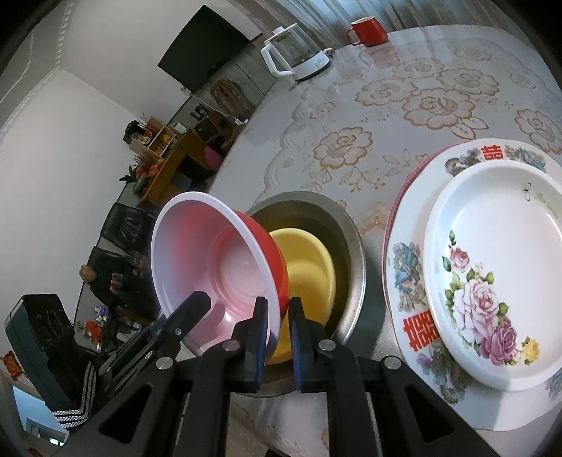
- camera distance difference the yellow bowl near (309, 267) vs pixel (215, 360): 11 cm
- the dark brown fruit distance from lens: Not in the image
